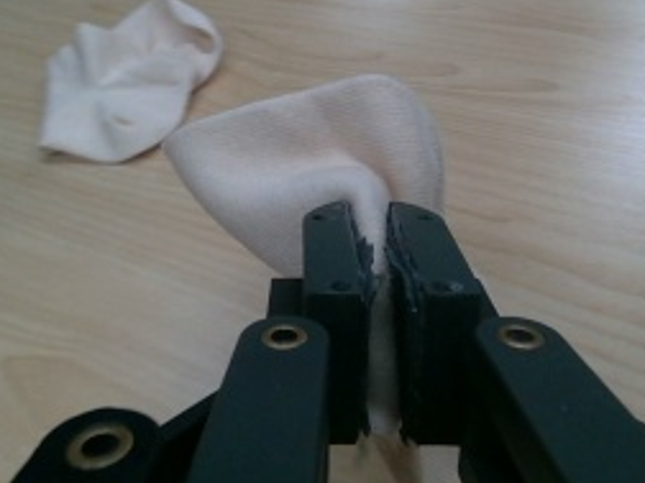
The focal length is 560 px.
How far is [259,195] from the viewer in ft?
0.452

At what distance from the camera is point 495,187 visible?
230 mm

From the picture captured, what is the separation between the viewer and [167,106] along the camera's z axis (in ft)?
0.916

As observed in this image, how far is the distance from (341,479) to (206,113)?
0.192 m

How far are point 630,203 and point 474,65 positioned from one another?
0.365 ft

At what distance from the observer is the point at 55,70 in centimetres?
30.5

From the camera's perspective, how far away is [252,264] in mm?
217

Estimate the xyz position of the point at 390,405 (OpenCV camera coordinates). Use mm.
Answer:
(11, 26, 90)

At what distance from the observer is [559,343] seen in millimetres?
71

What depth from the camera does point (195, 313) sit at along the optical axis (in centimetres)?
20.6

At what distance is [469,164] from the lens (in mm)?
239

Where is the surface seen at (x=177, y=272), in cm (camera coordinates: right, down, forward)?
(-5.7, 1.2, 21.9)

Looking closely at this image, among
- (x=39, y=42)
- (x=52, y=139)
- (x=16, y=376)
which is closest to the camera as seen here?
(x=16, y=376)

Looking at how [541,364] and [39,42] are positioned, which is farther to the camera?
[39,42]

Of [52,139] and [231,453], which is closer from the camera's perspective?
[231,453]

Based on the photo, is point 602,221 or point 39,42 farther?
point 39,42

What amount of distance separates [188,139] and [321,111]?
0.037 metres

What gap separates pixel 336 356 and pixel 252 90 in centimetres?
23.4

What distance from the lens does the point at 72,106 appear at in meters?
0.282

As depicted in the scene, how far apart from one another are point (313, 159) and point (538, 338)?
0.083 metres

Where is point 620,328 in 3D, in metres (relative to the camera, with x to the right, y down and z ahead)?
(0.099, 0.029, 0.184)

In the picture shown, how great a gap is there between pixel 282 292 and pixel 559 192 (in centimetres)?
16.8

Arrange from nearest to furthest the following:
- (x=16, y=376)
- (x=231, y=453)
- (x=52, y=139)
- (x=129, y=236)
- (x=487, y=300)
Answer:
(x=231, y=453) < (x=487, y=300) < (x=16, y=376) < (x=129, y=236) < (x=52, y=139)
